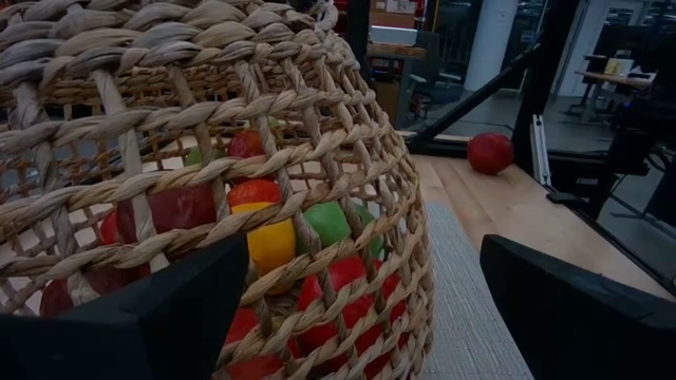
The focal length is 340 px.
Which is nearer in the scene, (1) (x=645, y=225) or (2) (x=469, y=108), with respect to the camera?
(2) (x=469, y=108)

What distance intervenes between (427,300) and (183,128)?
177 mm

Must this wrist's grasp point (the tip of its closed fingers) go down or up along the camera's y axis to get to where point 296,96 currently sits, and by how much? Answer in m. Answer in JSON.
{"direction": "up", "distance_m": 0.064}

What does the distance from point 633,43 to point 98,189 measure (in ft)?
21.850

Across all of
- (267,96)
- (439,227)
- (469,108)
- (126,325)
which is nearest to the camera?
(126,325)

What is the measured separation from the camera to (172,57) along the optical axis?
0.140 m

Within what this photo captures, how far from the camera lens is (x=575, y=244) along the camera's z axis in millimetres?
458

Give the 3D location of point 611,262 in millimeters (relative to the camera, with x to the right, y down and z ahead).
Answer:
(340, 89, 426)

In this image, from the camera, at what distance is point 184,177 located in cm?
14.2

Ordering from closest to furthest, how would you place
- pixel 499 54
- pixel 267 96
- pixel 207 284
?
pixel 207 284 → pixel 267 96 → pixel 499 54

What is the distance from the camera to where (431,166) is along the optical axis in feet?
2.310

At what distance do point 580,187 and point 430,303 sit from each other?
2.247 feet

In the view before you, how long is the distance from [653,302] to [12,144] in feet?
0.653

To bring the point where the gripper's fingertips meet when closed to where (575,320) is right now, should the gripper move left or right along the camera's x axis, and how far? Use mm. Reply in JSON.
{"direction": "right", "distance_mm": 40}

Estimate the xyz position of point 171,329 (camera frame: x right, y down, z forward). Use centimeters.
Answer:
(-3.3, 2.7, 6.6)

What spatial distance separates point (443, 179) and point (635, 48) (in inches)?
238.57

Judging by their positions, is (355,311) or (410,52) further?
(410,52)

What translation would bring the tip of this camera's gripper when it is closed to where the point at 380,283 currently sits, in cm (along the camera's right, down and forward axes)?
(1.1, 2.9, 6.9)

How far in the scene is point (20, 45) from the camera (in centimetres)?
13.4

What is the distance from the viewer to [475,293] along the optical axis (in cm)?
35.3

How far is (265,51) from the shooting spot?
15.7cm

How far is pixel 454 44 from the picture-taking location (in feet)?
17.712

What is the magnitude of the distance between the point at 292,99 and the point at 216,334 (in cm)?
10.8

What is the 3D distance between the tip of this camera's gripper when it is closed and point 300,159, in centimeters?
6.4

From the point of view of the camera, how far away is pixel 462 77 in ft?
17.897

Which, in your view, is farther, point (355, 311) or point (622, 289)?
point (355, 311)

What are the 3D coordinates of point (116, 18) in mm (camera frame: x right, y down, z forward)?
(-92, -71, 138)
